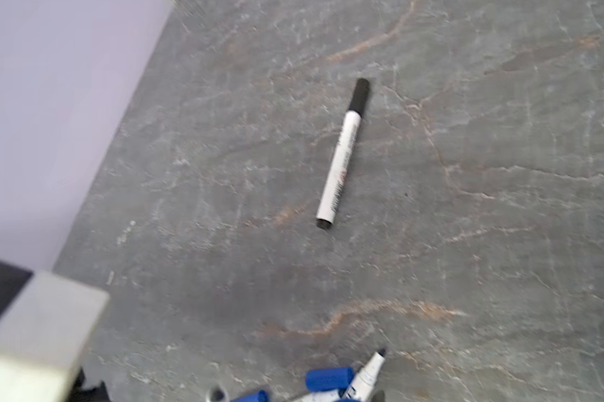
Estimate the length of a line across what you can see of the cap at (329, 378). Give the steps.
Actual size ≈ 3.7 cm
Edge pixels: (304, 381), (353, 377)
Apparent size = √((353 − 304)² + (381 − 377)²) = 49 px
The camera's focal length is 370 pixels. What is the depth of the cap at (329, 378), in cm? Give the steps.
Distance from the camera = focal length × actual size ÷ apparent size = 370 × 3.7 ÷ 49 = 27.9 cm
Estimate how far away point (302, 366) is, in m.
0.288
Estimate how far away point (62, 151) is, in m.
0.569
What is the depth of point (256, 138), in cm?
40.9
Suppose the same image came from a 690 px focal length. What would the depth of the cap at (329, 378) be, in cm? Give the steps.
Distance from the camera = focal length × actual size ÷ apparent size = 690 × 3.7 ÷ 49 = 52.1 cm
